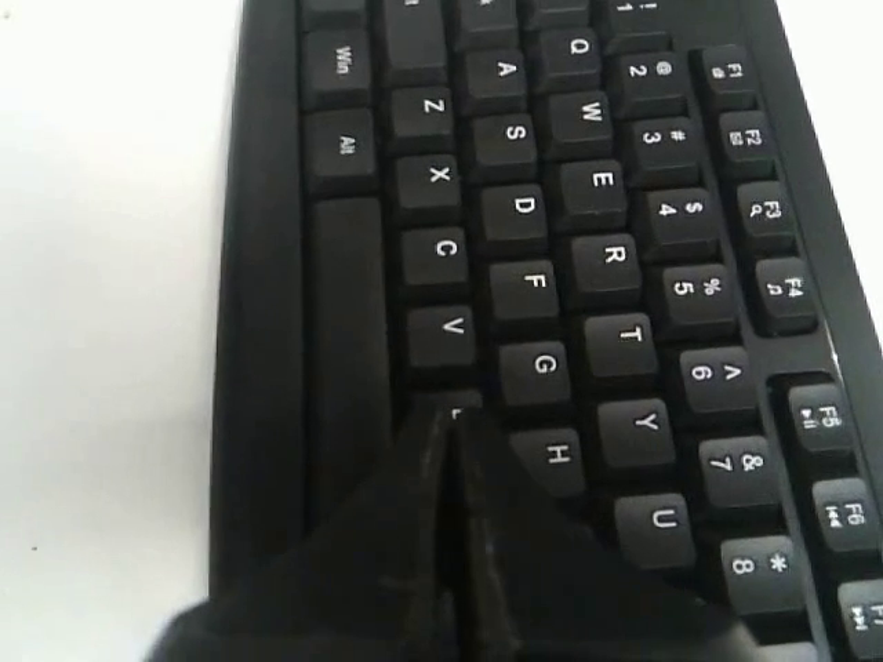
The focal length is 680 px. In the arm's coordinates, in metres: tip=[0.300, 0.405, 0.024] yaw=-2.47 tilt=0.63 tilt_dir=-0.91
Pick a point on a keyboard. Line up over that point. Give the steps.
Keyboard: at (549, 214)
Where the gripper would land: (445, 495)
Offset right in the image ≈ 0.023 m
Offset up in the image ≈ 0.063 m
Image right, in the arm's axes = (cos(yaw), sin(yaw)) = (cos(-2.47), sin(-2.47)) = (-0.783, -0.622)
Image up, in the arm's axes = (-sin(yaw), cos(yaw)) = (0.622, -0.783)
Move = offset right × image right + offset up × image up = 0.023 × (-0.783, -0.622) + 0.063 × (0.622, -0.783) = (0.021, -0.064) m
Target = tip + move = (0.300, 0.405) + (0.021, -0.064) = (0.321, 0.341) m
Distance to move = √(0.021² + (-0.064)²) = 0.067 m
Lined up before the move (within 0.02 m)? 0.067 ≥ 0.02, so no
